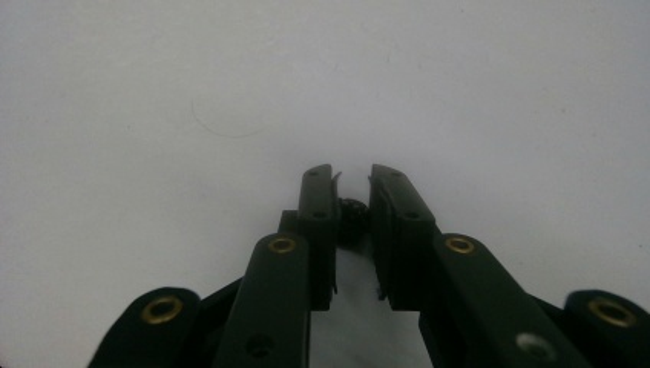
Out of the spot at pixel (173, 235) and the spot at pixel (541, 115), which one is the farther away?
spot at pixel (541, 115)
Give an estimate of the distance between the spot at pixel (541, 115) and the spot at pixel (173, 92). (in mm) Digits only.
154
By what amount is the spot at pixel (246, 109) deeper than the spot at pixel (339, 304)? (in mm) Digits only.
25
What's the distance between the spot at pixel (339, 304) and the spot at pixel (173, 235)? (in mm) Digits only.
61
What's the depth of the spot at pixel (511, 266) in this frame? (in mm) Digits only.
110
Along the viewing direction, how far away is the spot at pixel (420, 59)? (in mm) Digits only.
150
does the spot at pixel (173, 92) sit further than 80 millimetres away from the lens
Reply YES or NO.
YES
